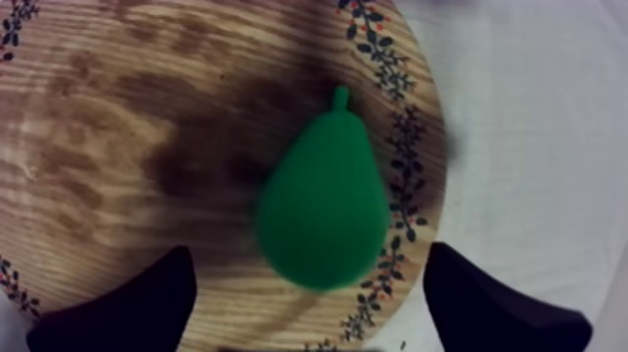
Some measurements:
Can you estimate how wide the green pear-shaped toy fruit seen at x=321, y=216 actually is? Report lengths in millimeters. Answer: Best guess: 54 mm.
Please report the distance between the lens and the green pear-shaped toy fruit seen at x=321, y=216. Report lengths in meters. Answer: 0.147 m from the camera.
